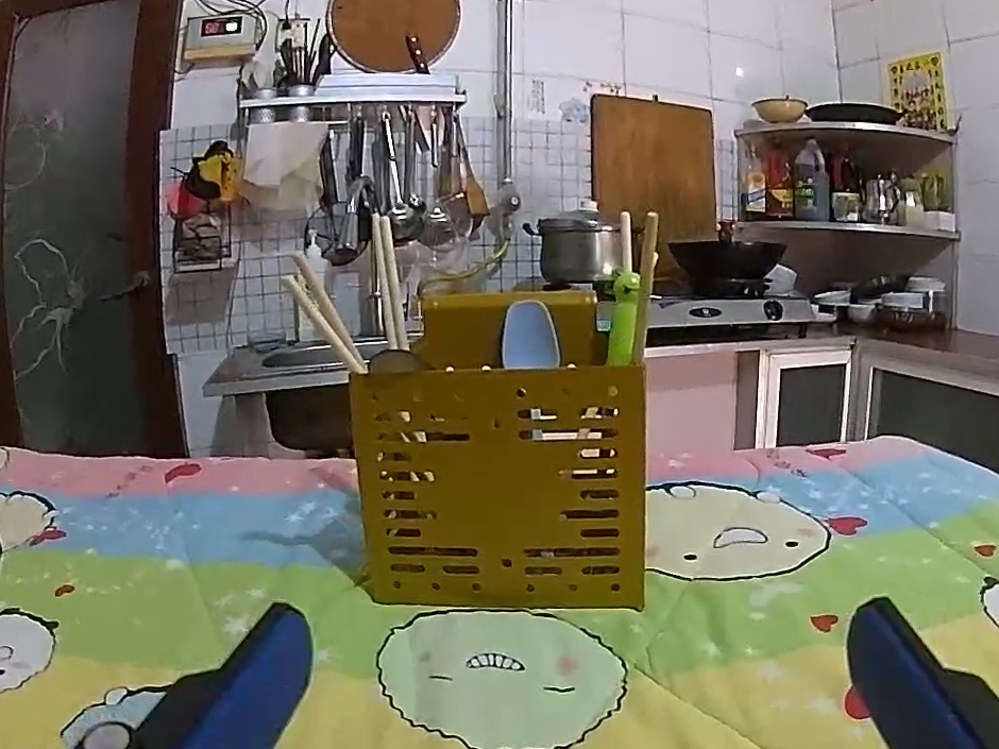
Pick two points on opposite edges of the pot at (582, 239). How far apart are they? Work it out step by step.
Real size ≈ 19.8 cm
Edges: (539, 258), (620, 237)
Apparent size = √((620 − 539)² + (258 − 237)²) = 84 px
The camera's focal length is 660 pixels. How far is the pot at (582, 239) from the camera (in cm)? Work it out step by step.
Distance = focal length × real size / apparent size = 660 × 19.8 / 84 = 155.6 cm
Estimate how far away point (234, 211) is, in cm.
146.8
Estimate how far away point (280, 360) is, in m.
1.28
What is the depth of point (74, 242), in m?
1.31
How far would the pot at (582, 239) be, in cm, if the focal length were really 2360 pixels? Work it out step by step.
Distance = focal length × real size / apparent size = 2360 × 19.8 / 84 = 556.3 cm
